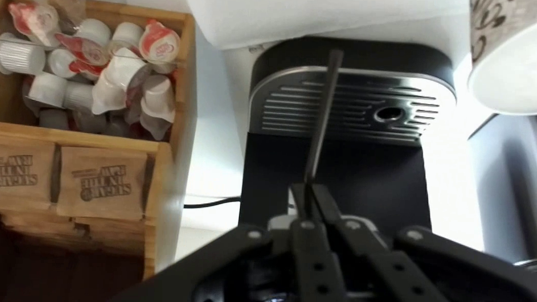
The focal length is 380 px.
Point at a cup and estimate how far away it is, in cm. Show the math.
Location: (18, 54)
Endpoints: (12, 73), (25, 40)
Apparent span = √((25 − 12)² + (73 − 40)²) = 35 px
Real span ≈ 3.0 cm
Distance = focal length × real span ÷ apparent span = 380 × 3.0 ÷ 35 = 32.6 cm
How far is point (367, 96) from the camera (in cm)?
35.1
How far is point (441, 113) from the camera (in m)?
0.36
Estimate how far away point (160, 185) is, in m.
0.26
